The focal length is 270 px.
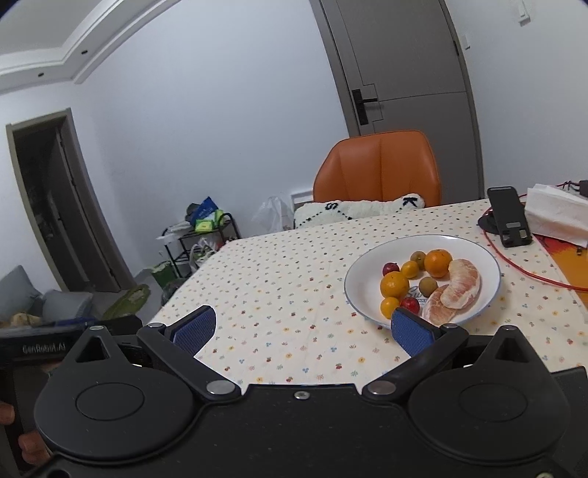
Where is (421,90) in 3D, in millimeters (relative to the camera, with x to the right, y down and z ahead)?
(750, -968, 1422)

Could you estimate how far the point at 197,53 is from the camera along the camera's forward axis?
1.573m

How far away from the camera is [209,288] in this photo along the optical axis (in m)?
0.528

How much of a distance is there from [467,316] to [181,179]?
88.73 inches

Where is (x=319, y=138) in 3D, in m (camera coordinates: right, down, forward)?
(0.111, -0.698, 1.729)

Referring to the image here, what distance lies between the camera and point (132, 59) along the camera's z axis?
1.638 m

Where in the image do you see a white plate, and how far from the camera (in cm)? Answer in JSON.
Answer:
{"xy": [364, 279], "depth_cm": 37.7}

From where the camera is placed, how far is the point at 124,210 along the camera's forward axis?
7.763 ft

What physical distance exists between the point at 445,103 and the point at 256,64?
127.1 cm

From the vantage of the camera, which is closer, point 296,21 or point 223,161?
point 296,21

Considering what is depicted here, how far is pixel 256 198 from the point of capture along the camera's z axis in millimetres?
2015

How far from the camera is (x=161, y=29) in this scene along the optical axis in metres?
1.491

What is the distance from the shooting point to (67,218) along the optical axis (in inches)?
90.15

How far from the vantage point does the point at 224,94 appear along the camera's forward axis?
1.702m

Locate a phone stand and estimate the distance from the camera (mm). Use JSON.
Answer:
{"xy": [509, 217], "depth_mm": 376}

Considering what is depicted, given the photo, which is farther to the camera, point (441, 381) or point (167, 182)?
point (167, 182)

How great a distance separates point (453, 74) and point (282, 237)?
160.3cm

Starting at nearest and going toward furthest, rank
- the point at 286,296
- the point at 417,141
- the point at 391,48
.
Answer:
the point at 286,296, the point at 417,141, the point at 391,48

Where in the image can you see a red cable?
[525, 272]

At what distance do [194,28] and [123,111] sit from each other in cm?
99.4
